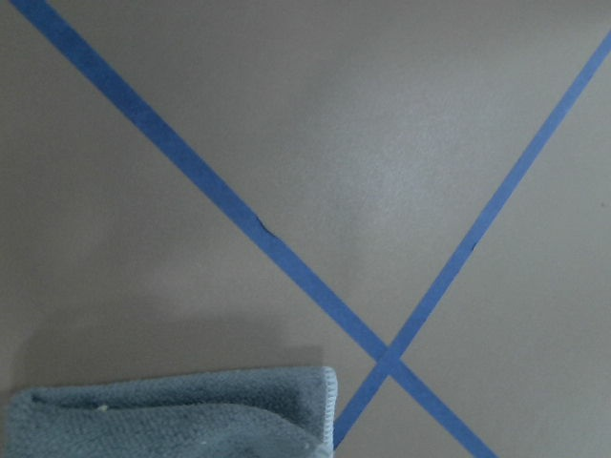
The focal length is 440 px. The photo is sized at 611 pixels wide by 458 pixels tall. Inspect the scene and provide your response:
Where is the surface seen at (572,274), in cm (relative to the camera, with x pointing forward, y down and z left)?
(28.1, 2.8, -16.9)

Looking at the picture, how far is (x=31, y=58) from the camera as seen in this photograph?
0.533 ft

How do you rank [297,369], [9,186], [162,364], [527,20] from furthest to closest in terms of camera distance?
[527,20] > [297,369] > [162,364] > [9,186]

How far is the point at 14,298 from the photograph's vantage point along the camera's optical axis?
161mm

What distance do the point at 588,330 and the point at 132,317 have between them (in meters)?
0.278

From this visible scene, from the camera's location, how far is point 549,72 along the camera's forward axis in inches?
10.70

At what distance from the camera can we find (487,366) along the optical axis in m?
0.252

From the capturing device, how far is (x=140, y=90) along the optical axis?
0.583 ft

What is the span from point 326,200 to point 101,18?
0.119 meters

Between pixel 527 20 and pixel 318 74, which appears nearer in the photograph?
pixel 318 74

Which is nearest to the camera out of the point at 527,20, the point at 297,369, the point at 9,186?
the point at 9,186

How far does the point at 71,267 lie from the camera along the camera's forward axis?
0.551 feet

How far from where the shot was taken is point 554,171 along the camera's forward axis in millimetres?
273

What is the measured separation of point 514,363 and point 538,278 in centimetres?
5.3

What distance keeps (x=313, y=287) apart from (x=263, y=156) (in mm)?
65

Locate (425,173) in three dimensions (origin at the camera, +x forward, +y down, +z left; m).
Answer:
(0.234, -0.031, -0.063)

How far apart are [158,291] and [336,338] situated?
86 millimetres

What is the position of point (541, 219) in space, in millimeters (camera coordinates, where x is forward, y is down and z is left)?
(269, -7, -144)

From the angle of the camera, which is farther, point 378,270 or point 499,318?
point 499,318

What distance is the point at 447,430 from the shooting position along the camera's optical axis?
0.240 m

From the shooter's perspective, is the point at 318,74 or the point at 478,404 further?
the point at 478,404

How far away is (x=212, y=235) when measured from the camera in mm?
189

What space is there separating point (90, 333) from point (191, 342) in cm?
3.9
